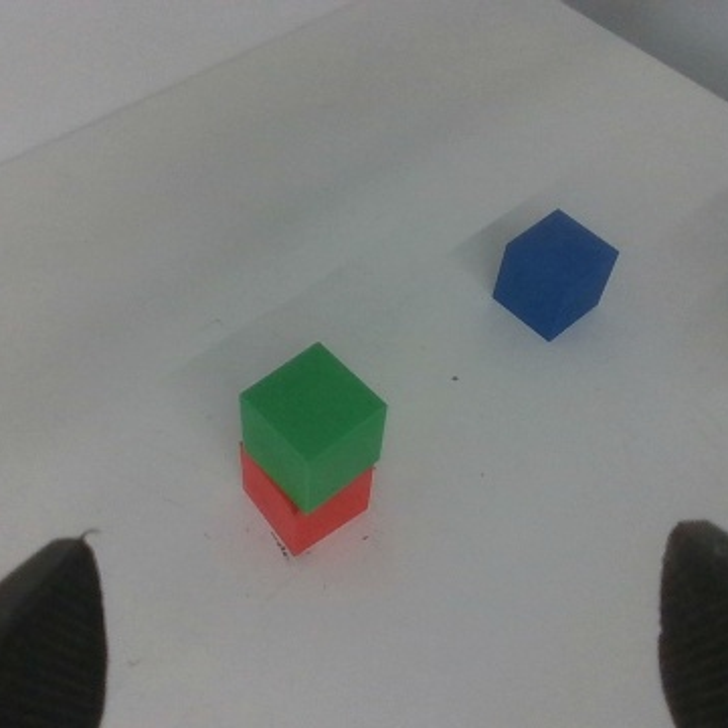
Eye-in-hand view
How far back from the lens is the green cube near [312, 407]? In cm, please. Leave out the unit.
42.2
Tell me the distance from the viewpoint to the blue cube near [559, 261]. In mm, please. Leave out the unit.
550
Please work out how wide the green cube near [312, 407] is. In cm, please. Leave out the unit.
6.7
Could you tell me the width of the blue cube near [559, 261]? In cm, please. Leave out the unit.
6.7
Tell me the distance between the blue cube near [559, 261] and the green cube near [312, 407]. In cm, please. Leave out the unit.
20.8
